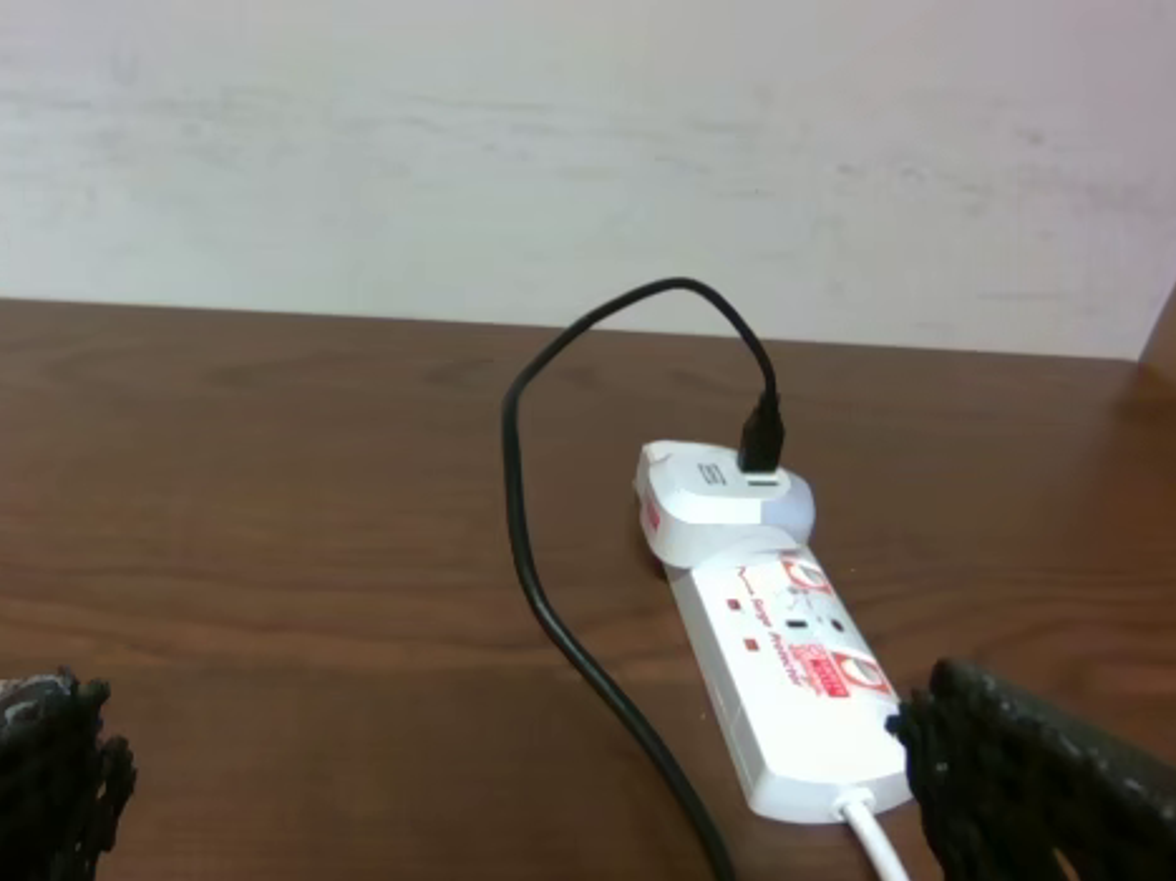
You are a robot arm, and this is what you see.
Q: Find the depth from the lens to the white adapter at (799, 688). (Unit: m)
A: Somewhere near 0.293 m.
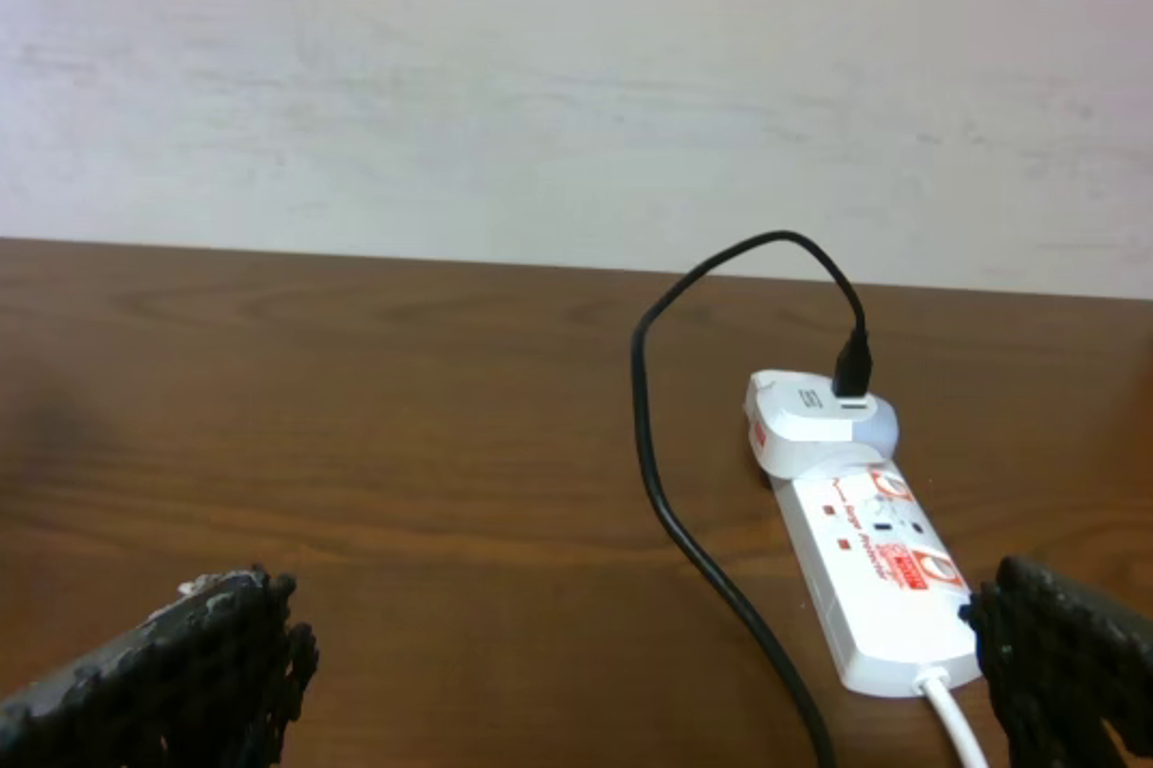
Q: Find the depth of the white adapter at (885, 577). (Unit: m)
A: Somewhere near 0.295 m.
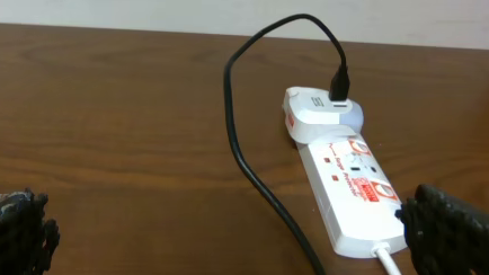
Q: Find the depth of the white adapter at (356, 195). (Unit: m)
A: Somewhere near 0.296 m.
